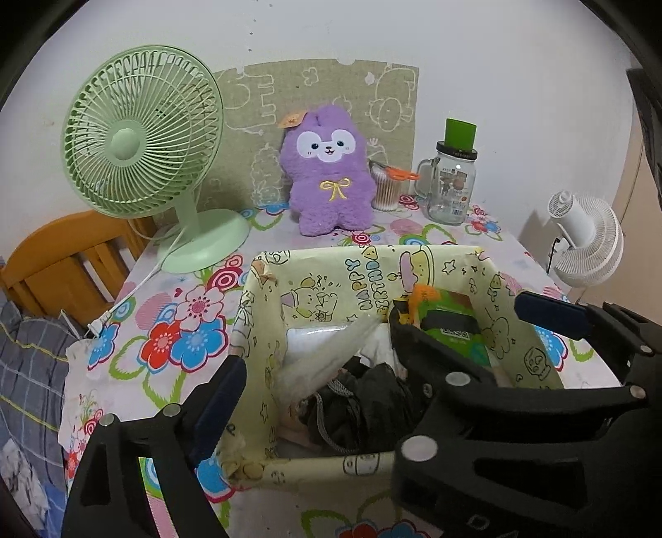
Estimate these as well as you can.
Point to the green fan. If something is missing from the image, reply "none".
<141, 136>
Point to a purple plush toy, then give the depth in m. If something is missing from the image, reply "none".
<327, 174>, 0.342 m
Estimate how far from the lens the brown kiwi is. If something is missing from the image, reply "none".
none
